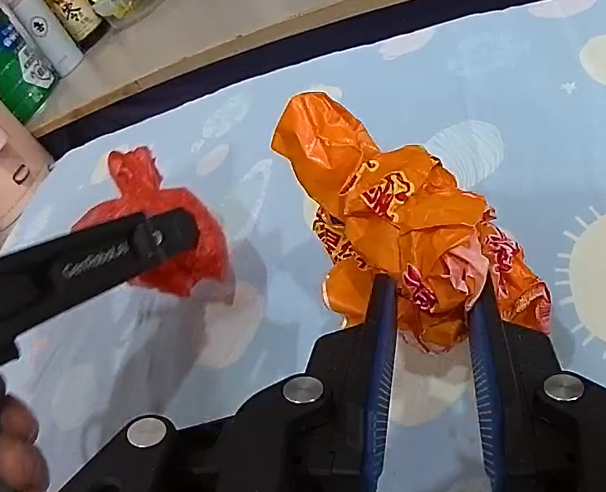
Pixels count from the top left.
range to point (x=574, y=98) (cm): 22
range to point (x=495, y=169) (cm): 22
range to point (x=368, y=113) (cm): 30
range to point (x=398, y=236) (cm): 12
